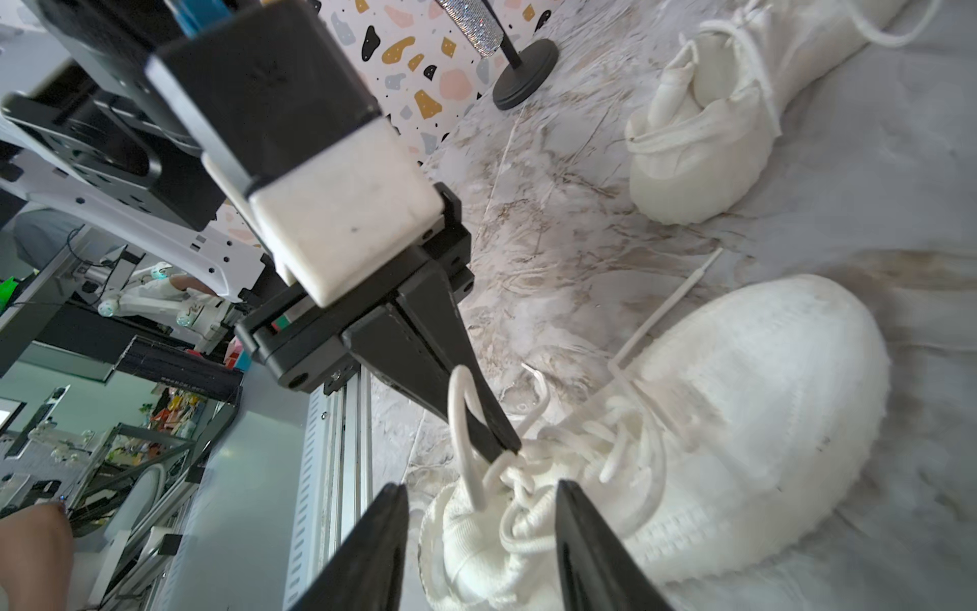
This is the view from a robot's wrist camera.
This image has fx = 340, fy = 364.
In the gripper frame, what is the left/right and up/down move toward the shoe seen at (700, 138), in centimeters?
Right 12.2cm, up 7.9cm

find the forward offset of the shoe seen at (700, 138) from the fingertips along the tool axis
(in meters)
~0.150m

